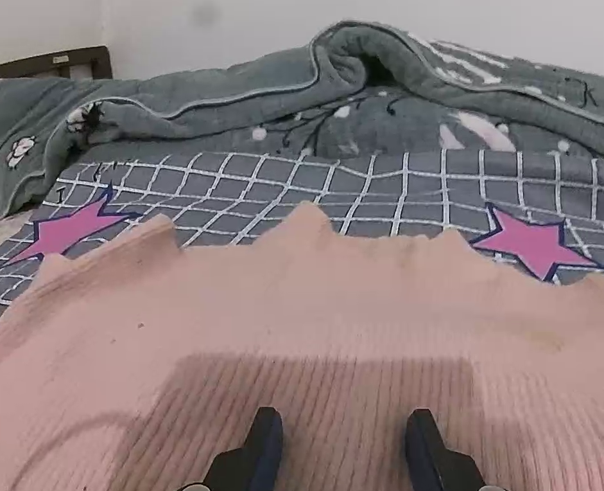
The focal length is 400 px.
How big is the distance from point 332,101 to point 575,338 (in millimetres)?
421

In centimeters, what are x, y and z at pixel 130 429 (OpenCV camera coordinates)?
(-5.8, 5.7, 11.1)

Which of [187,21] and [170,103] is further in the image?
[187,21]

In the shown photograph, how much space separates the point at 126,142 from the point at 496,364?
570mm

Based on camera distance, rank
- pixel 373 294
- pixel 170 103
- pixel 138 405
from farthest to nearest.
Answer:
pixel 170 103
pixel 373 294
pixel 138 405

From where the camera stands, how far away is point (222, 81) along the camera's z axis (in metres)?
0.559

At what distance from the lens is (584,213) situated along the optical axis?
1.113 feet

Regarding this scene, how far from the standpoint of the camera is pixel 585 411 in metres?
0.095

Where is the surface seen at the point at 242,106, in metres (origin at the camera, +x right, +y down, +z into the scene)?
(-0.081, -0.187, 0.504)

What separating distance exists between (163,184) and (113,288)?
283 millimetres

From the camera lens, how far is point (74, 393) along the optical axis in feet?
0.412

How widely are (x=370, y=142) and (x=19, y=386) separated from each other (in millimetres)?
416

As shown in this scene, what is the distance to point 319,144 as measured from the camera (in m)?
0.475

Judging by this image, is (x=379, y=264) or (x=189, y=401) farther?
(x=379, y=264)

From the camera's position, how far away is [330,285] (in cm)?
19.9

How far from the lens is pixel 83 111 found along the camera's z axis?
20.16 inches

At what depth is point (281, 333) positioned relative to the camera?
15.8cm

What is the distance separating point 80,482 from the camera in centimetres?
9.1

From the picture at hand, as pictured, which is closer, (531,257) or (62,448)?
(62,448)

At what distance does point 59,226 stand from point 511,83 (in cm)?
58.2

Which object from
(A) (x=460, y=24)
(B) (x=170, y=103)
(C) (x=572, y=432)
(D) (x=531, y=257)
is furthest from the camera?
(A) (x=460, y=24)

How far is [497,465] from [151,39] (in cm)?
120.9

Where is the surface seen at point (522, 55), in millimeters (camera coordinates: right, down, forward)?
(423, -410, 651)
